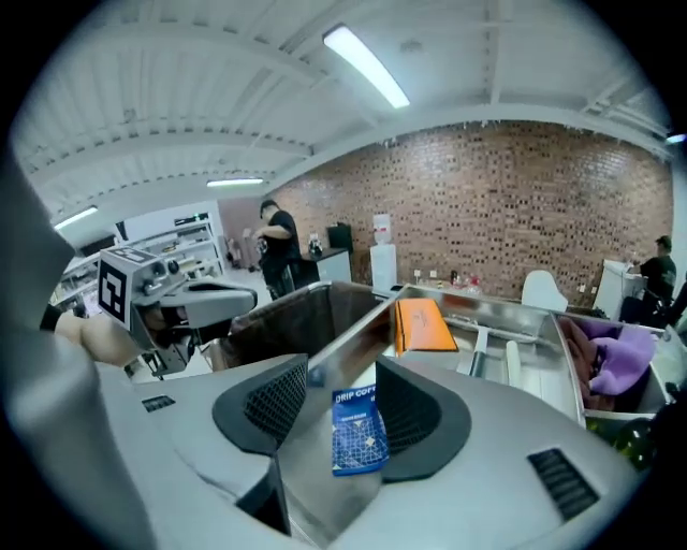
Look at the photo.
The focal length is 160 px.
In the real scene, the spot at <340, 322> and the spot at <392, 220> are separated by 2.8m, point to point.
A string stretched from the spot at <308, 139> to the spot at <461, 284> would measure 4.1m.
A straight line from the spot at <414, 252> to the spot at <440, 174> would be 1.4m long.
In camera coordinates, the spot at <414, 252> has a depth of 2.9m.
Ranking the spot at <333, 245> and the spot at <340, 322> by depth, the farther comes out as the spot at <333, 245>.
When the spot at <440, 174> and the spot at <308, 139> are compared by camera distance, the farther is the spot at <308, 139>.
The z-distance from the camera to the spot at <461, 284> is 1.9m.
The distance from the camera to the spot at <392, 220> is 2.9m.
